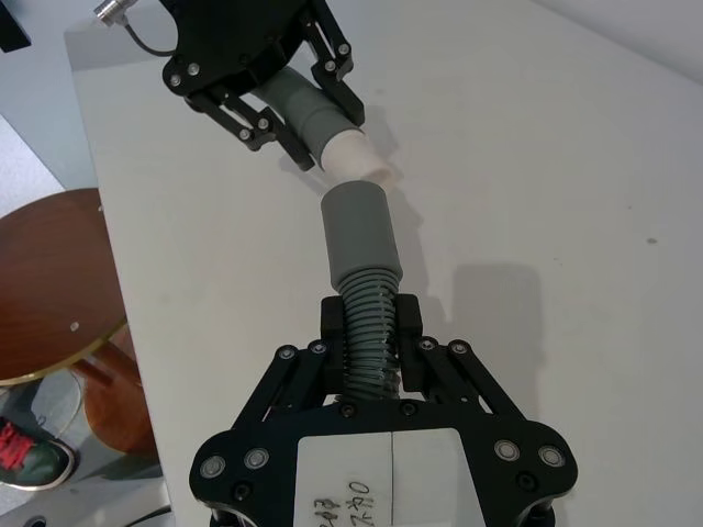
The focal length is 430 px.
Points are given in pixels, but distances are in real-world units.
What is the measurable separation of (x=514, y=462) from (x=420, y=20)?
0.440 meters

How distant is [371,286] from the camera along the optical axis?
0.166 meters

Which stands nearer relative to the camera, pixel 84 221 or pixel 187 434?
pixel 187 434

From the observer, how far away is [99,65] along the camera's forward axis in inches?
18.53

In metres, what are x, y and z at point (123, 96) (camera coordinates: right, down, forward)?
(-0.230, -0.167, 0.427)

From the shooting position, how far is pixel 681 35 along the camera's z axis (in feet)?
1.108

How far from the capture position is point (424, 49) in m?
0.401

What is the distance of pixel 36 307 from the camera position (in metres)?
0.639

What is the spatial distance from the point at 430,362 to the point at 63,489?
81.6 centimetres

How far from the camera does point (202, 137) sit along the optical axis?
1.209 ft

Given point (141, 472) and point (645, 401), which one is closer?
point (645, 401)

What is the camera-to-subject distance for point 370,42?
0.423m

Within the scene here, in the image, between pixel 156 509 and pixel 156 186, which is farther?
pixel 156 509

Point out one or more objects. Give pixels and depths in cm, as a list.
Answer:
- brown round stool (49, 298): 64.4 cm

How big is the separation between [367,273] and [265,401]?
0.199 feet

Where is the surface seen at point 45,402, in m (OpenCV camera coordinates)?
(-0.756, 0.341, 1.048)

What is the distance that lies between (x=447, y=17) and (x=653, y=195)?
0.896 feet

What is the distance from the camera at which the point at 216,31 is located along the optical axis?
0.208 m
